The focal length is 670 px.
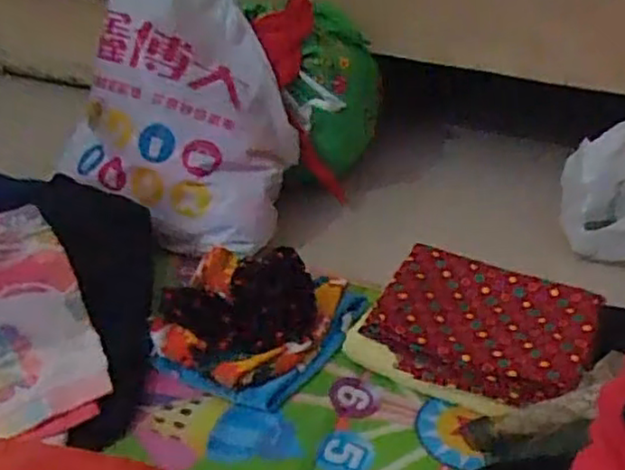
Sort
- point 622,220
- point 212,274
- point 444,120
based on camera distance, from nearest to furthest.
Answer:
point 212,274, point 622,220, point 444,120

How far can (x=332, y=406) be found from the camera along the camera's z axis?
683 millimetres

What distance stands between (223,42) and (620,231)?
601 mm

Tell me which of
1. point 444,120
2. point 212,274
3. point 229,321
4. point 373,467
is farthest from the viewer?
point 444,120

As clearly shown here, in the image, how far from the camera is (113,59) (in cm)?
86.0

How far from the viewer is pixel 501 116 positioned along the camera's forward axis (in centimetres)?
116.9

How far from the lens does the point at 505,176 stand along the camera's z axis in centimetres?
126.9

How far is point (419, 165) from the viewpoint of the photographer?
4.051 feet

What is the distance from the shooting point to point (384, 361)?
0.695 meters

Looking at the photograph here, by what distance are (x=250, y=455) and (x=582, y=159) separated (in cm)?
61.9

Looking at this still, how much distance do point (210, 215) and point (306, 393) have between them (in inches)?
11.32

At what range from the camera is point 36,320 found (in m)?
0.665

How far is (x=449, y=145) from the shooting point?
3.977 ft

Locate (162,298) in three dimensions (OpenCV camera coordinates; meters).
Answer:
(-0.151, 0.065, 0.708)

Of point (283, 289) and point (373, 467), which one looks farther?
point (283, 289)

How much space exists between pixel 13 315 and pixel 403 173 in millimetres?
756

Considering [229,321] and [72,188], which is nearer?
[229,321]

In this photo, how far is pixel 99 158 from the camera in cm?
89.3

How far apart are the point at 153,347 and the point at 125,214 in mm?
200

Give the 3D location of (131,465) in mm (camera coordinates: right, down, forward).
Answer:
(-122, 158, 473)

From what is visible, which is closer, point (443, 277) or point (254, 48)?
point (443, 277)

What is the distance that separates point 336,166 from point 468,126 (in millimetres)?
258

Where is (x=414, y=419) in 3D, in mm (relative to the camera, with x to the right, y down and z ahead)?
(105, 190, 675)
